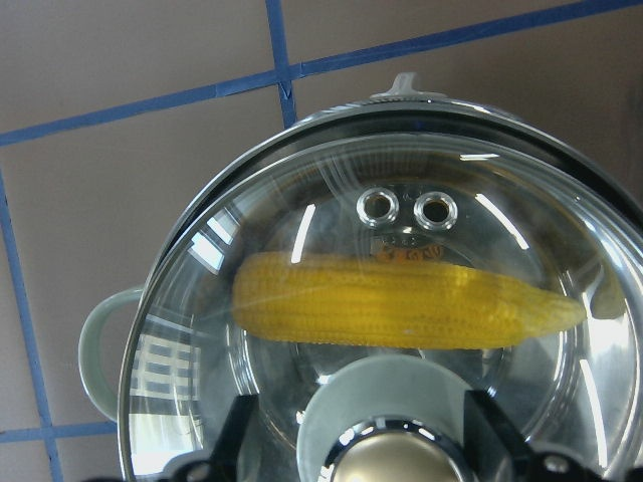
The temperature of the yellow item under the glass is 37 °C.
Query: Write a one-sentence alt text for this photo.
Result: A yellow ear of corn seen through a clear glass lid, on a tiled surface with blue lines.
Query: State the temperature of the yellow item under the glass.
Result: The yellow item under the glass is at 37 °C.
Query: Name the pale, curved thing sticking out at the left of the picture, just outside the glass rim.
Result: a handle
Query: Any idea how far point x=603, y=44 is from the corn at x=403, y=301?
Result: About 21.5 centimetres, straight-line.
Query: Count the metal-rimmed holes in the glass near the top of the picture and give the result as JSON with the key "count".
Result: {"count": 2}
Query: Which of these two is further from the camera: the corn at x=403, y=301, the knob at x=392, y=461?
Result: The more distant is the corn.
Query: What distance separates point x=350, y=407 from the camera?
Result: The camera is 15.4 centimetres from point x=350, y=407.
